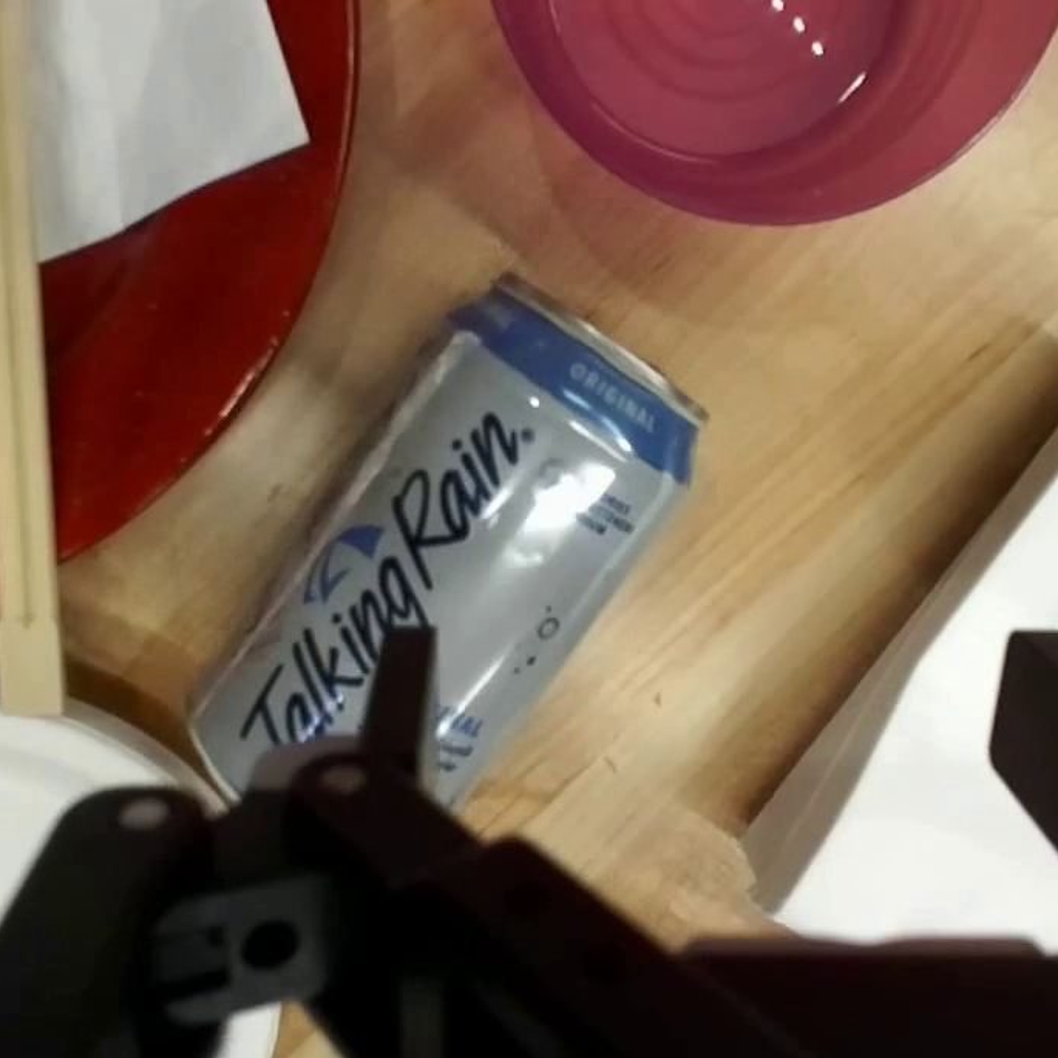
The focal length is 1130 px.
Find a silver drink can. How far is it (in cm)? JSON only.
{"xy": [510, 496], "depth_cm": 21.5}
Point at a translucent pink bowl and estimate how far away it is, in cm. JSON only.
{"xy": [771, 110], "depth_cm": 26.2}
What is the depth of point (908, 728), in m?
0.26
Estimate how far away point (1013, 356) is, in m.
0.28
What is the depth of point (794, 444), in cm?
28.4
